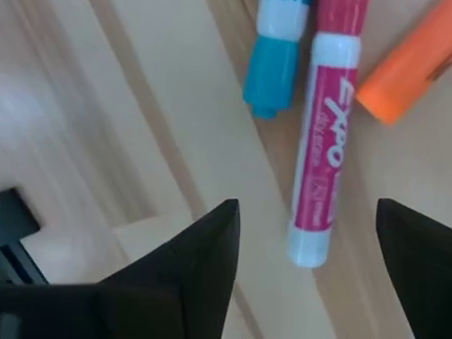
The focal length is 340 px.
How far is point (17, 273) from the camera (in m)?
0.182
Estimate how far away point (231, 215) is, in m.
0.092
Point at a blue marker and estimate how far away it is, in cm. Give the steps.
Position in the image: (280, 24)
Endpoints: (257, 34), (299, 42)
Apparent size = sqrt((299 - 257)^2 + (42 - 34)^2) = 43 px
True size: about 1.4 cm
Distance from the camera = focal length * true size / apparent size = 340 * 1.4 / 43 = 11.1 cm
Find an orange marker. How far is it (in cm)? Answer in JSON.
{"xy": [443, 39], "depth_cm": 10.7}
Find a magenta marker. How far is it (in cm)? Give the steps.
Position in the image: (327, 141)
Endpoints: (305, 108), (349, 116)
Apparent size = sqrt((349 - 305)^2 + (116 - 108)^2) = 45 px
True size: about 1.6 cm
Distance from the camera = focal length * true size / apparent size = 340 * 1.6 / 45 = 12.1 cm
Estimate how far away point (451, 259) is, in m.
0.068
